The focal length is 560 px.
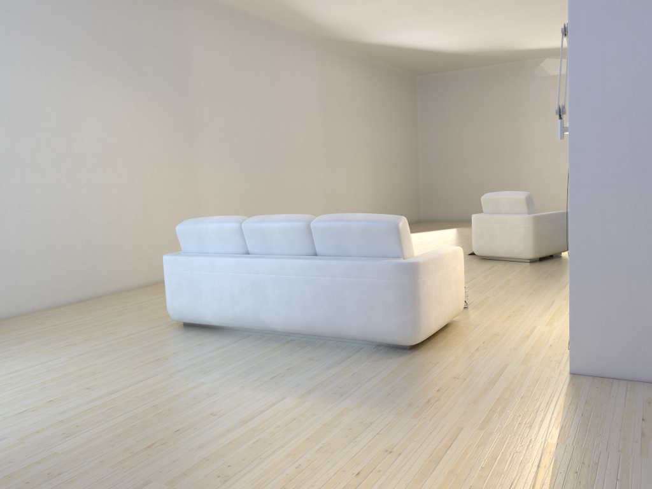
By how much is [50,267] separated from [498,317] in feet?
13.6

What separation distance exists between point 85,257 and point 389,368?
3874 millimetres

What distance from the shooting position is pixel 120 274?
616cm

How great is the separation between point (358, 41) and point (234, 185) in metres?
4.12

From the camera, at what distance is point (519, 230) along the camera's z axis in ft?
22.0

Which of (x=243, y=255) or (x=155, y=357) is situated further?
(x=243, y=255)

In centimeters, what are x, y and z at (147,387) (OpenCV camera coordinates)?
(-98, 78, 309)

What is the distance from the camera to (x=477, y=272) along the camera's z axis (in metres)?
6.28

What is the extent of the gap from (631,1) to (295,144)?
22.4ft

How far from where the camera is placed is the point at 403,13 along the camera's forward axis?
338 inches

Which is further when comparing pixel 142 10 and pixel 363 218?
pixel 142 10

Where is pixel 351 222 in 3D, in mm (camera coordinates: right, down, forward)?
(160, -140, 3592)

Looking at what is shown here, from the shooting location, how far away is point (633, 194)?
8.96 ft

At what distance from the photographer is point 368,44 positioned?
10.5 m

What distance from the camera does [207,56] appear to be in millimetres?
7346

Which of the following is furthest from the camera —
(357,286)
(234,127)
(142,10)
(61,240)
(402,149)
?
(402,149)

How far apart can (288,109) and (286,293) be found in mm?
5736

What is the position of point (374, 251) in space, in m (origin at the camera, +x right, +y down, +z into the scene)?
(0.31, 0.04, 3.59)

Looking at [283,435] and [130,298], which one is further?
[130,298]

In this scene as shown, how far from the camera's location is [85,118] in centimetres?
577

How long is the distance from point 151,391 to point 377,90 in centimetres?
998

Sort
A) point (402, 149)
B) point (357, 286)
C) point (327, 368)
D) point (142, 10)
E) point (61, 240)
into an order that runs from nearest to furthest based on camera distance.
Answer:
point (327, 368)
point (357, 286)
point (61, 240)
point (142, 10)
point (402, 149)

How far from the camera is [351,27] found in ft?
30.3
